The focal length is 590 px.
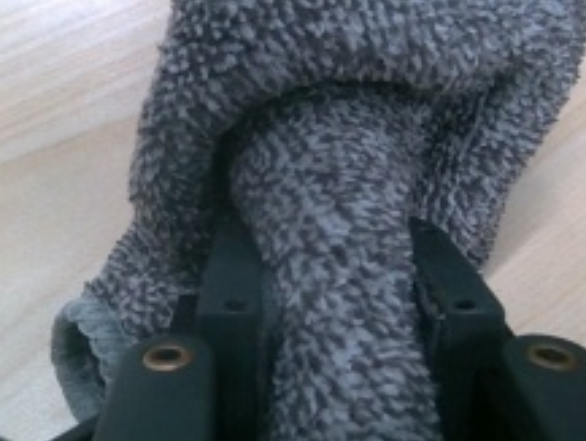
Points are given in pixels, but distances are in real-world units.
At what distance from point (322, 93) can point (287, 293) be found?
30 mm

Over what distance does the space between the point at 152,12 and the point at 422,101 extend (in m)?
0.098

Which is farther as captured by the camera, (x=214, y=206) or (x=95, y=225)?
(x=95, y=225)

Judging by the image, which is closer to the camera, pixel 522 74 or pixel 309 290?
pixel 309 290

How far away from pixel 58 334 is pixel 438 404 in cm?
6.8

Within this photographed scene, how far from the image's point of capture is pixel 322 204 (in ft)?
0.263

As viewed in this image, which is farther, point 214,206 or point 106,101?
point 106,101

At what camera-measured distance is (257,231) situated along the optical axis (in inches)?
3.35

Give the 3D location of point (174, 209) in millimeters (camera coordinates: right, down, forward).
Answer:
(-19, -2, 94)

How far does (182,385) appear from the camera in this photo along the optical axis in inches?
2.51

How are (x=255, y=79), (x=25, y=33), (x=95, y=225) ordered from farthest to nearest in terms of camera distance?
(x=25, y=33) → (x=95, y=225) → (x=255, y=79)

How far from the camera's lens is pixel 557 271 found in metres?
0.135

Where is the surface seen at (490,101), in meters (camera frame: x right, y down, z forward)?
(0.033, -0.020, 0.099)

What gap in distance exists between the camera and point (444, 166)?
10.0cm

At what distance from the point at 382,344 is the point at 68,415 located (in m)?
0.060

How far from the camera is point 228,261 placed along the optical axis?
8.3cm

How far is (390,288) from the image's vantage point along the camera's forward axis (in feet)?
0.251

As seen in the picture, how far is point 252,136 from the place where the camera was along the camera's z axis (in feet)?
0.289

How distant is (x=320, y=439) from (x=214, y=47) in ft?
0.174

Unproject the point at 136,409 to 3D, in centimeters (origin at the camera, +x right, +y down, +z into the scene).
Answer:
(-1.6, 2.0, 6.0)

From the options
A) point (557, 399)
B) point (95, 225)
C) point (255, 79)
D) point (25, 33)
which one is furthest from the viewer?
point (25, 33)

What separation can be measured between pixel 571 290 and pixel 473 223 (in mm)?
47

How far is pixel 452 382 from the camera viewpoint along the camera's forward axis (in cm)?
7.2
